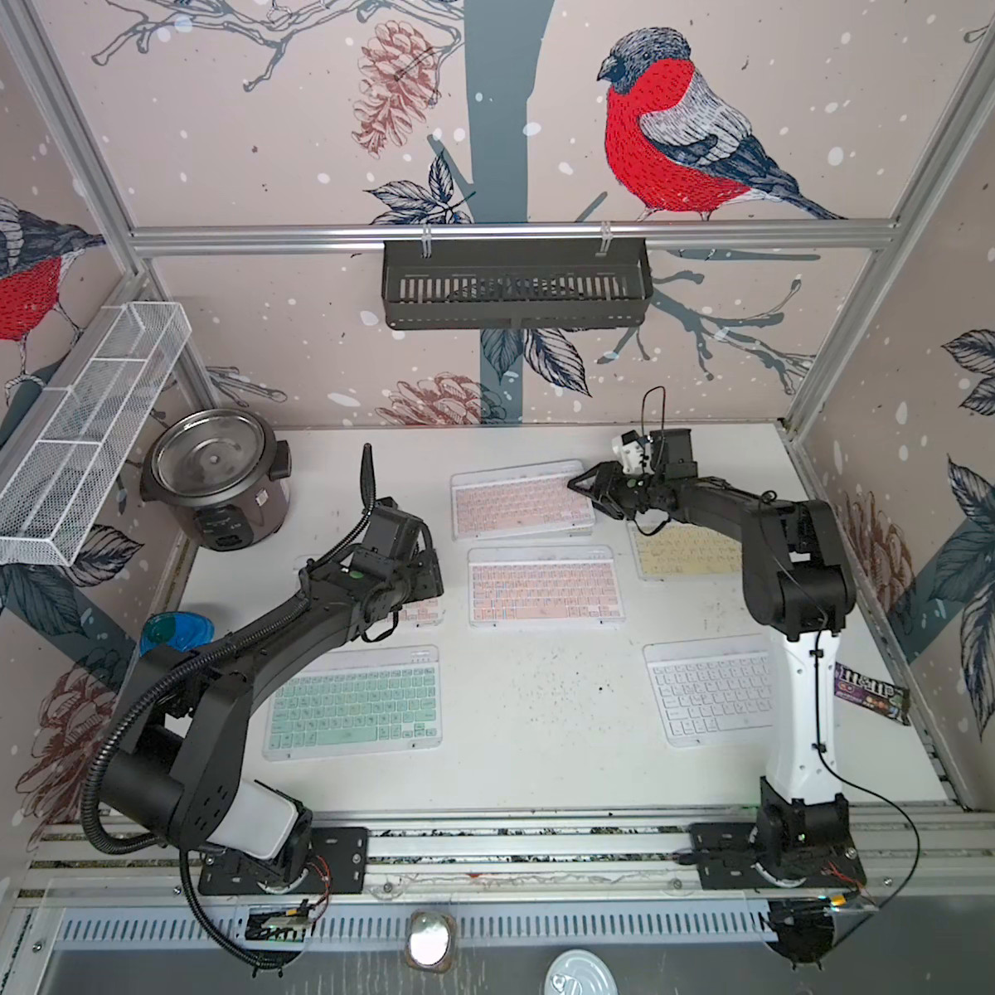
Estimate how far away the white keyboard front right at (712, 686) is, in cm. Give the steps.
Real size ≈ 15.1 cm
Edge pixels: (703, 635), (721, 738)
Size in pixels = sqrt((721 - 703)^2 + (738 - 635)^2) = 105 px
Focal length ≈ 600 px
Depth = focal length * real size / size in pixels = 600 * 15.1 / 105 = 86.3 cm
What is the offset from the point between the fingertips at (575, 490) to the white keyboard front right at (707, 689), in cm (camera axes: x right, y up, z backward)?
16.3, -28.8, 19.4
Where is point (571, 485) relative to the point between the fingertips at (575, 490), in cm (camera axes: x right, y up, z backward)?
-1.0, 0.9, 2.8
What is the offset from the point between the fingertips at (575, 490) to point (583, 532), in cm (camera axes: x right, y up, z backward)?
1.2, -7.4, 1.4
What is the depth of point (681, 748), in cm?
83.7
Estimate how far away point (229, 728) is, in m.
0.440
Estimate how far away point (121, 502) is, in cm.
96.2
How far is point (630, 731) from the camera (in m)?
0.849
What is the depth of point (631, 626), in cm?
95.7
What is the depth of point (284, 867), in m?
0.660
